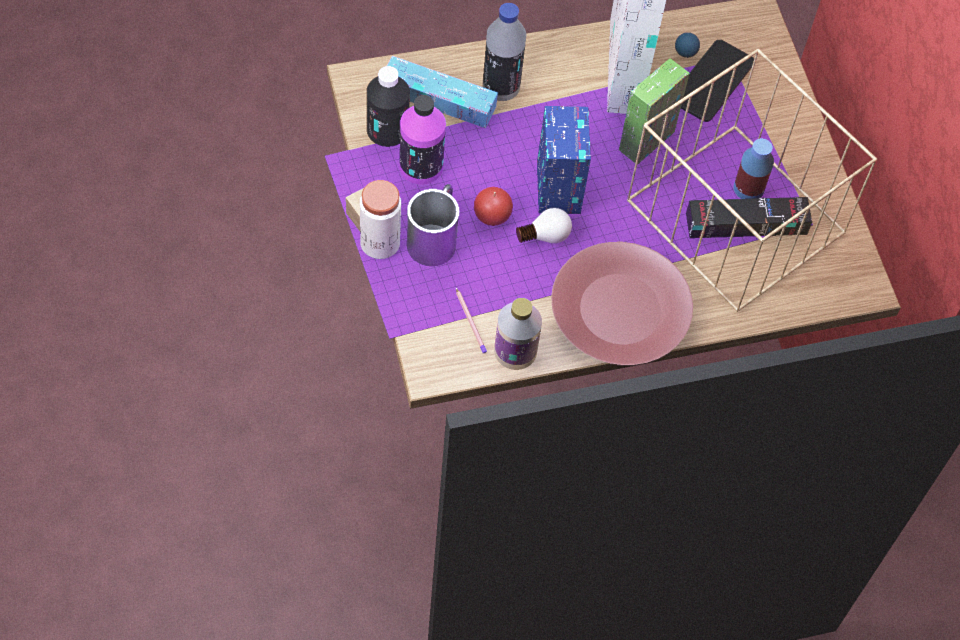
Tell me how far into the scene the pencil located at (471, 321) sits, measured from the camera. No need to be exact.
=> 2.7 m
Depth reading at the bottle located at (504, 54)? No need to be exact.
=> 2.8 m
What's the depth of the point at (591, 470) in this frame? No need to be exact.
=> 2.4 m
From this vantage point, how far off is the phone located at (708, 69)? No need to be exact.
=> 2.9 m
What distance is the point at (669, 349) from the camera at? No need to be exact.
=> 2.7 m
Quick one: depth of the point at (437, 82)? No need to be exact.
=> 2.9 m
checking depth order, the point at (77, 157) or the point at (515, 326) nearer the camera?
=> The point at (515, 326)
Find the distance between the point at (623, 64) and the camera. No need to be exact.
=> 2.8 m
